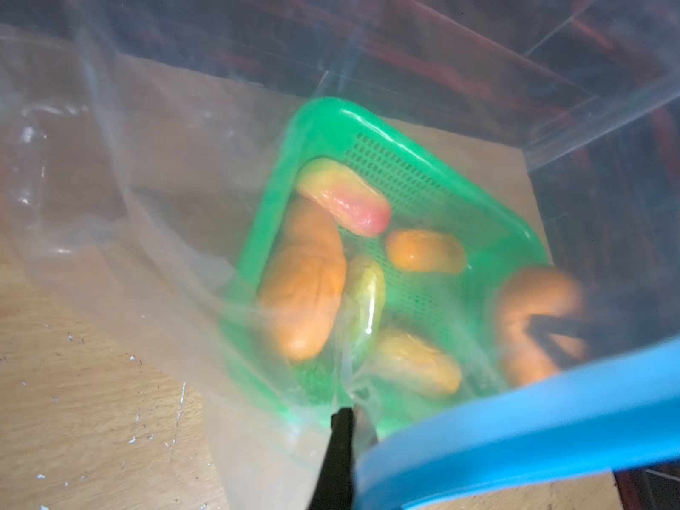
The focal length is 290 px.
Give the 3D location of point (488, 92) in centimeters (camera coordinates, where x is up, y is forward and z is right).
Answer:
(25.4, 47.3, 25.0)

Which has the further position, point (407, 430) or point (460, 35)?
point (460, 35)

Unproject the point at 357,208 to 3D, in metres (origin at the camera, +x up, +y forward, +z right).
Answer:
(0.050, 0.333, 0.022)

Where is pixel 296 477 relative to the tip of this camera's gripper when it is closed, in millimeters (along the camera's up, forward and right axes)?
(-149, 178, -45)

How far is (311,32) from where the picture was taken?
32.7 cm

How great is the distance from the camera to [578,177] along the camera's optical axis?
2.049ft

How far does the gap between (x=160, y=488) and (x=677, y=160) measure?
0.86 meters

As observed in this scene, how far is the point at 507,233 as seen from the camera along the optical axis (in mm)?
418

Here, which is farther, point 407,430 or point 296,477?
point 296,477

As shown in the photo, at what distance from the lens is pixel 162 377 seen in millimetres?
243

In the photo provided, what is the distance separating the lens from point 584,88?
0.50 m

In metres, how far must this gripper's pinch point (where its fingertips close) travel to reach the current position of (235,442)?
0.21

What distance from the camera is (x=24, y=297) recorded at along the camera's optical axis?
8.56 inches

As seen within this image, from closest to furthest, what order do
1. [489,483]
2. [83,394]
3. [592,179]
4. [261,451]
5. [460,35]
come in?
[489,483] → [83,394] → [261,451] → [460,35] → [592,179]

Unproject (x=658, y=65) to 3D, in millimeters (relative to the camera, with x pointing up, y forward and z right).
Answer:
(295, 460, 529)

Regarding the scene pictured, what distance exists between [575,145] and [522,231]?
382 millimetres

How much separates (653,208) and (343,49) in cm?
62.8

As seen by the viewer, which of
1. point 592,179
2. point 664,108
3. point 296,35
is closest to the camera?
point 296,35

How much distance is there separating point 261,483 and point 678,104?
0.83 meters

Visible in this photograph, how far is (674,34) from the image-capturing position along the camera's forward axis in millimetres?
405

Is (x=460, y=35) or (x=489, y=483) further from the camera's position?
(x=460, y=35)

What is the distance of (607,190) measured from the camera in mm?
580

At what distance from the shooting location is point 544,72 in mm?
448

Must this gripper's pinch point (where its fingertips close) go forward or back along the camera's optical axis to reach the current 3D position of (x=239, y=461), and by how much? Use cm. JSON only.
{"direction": "forward", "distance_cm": 15.9}

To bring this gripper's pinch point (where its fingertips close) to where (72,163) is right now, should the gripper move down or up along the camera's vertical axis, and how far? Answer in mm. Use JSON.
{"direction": "up", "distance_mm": 126}

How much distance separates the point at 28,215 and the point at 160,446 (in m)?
0.20

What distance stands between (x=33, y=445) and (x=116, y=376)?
2.18 inches
